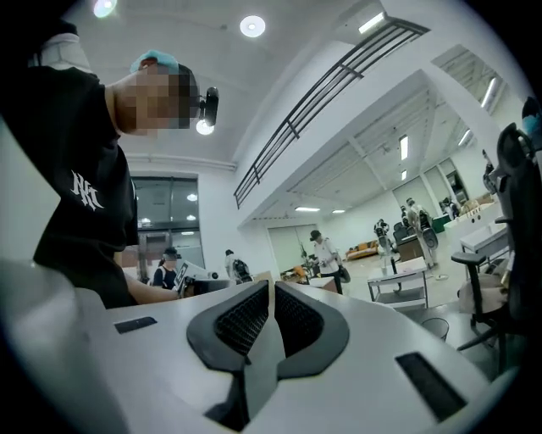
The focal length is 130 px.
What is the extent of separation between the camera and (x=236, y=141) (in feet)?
13.020

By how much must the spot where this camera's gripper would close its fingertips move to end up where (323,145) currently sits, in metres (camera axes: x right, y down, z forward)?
(0.741, -1.095, 1.493)

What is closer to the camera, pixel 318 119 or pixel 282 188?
pixel 318 119

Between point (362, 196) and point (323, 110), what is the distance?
4.676 metres

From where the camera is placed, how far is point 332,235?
267.30 inches

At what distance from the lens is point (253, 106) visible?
9.544 feet

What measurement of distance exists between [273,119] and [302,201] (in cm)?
252.4

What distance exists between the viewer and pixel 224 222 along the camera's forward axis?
13.010 ft

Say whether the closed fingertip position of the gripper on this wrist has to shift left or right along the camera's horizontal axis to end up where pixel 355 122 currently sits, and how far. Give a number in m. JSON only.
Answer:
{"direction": "right", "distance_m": 1.084}

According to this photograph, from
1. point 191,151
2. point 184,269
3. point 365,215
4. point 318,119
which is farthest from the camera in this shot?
point 365,215

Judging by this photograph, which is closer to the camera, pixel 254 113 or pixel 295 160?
pixel 295 160

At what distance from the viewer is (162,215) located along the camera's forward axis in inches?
124.25

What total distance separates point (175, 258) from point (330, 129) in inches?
106.25

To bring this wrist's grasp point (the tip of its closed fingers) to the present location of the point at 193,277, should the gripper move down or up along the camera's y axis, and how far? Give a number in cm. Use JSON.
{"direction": "down", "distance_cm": 8.1}

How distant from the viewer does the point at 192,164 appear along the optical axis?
3838mm

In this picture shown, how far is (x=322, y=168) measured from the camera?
2558mm

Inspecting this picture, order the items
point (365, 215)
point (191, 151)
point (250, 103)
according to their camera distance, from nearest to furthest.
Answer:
point (250, 103), point (191, 151), point (365, 215)

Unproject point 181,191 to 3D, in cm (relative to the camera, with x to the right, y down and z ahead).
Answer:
(-305.4, -93.3, 374.9)

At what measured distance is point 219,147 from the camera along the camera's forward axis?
3.997m

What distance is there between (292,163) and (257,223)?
9.536ft

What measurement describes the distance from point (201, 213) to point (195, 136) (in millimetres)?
2477

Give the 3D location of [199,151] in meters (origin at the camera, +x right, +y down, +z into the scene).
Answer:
(-2.540, -2.357, 3.819)

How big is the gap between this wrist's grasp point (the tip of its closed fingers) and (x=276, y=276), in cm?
455.4

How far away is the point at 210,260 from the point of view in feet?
10.940

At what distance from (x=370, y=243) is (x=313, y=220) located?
3.033 m

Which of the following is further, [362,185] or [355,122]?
[362,185]

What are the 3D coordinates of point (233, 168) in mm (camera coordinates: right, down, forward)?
(-1507, -1959, 4661)
